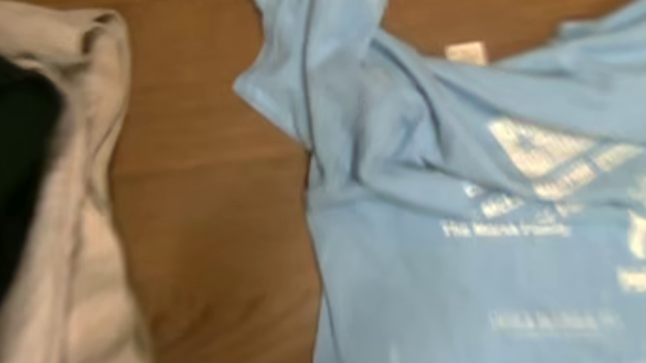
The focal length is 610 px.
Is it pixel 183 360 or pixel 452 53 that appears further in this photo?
pixel 452 53

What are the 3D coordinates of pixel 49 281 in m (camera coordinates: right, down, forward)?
(-0.157, 0.058, 0.373)

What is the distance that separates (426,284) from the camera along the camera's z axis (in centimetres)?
39.6

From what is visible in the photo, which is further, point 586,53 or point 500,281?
point 586,53

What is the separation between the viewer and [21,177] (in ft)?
1.074

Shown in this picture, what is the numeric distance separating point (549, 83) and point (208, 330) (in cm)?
28.4

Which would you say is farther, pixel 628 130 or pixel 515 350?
pixel 628 130

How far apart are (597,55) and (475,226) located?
155 millimetres

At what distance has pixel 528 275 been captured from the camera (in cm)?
39.6

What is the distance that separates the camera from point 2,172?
1.042ft

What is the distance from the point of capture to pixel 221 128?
0.418 meters

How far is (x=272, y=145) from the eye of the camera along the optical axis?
41.5 cm

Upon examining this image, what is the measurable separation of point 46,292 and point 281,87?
0.191 meters

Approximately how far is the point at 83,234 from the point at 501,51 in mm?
300

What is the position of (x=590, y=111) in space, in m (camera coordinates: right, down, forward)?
(0.189, -0.049, 0.415)

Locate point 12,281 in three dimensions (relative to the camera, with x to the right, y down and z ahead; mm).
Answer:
(-178, 58, 373)

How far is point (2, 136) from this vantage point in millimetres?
319

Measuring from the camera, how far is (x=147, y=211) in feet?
1.339

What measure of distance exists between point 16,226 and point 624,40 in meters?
0.411

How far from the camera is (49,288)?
0.372 meters

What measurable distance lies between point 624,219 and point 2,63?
1.263ft
